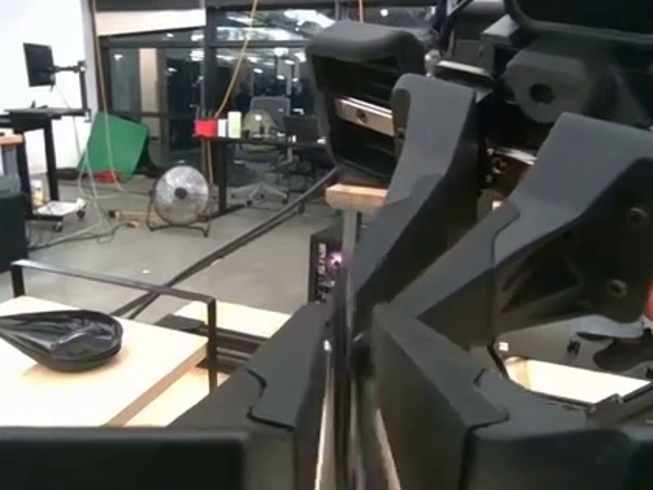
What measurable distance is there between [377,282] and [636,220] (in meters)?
0.07

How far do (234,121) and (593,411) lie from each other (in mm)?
3989

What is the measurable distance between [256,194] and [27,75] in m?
2.06

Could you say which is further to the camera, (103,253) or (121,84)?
(121,84)

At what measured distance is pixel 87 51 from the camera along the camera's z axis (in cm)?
460.9

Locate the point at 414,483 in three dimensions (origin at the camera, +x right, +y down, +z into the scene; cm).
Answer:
(1.4, 3.7, 8.0)

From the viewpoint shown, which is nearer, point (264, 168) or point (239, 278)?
point (239, 278)

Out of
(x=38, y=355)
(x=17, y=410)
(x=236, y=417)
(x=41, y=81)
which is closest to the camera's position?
(x=236, y=417)

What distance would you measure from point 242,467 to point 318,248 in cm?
251.5

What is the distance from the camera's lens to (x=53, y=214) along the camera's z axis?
3722mm

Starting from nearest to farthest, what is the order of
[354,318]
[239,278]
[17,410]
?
1. [354,318]
2. [17,410]
3. [239,278]

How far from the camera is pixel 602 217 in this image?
5.17 inches

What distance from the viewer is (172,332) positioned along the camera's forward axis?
37.9 centimetres

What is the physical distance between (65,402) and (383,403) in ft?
0.86

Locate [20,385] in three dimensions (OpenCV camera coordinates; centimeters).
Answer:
(-18.9, 8.7, 30.0)

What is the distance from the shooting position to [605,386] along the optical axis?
59.3cm

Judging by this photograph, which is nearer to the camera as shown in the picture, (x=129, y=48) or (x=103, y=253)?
(x=103, y=253)

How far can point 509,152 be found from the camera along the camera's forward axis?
155mm

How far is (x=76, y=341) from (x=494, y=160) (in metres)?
0.29

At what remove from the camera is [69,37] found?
4398 mm

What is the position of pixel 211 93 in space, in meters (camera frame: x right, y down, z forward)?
(-1.072, -1.407, 4.617)

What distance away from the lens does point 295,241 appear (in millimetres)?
3979

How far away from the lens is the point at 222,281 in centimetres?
313.5
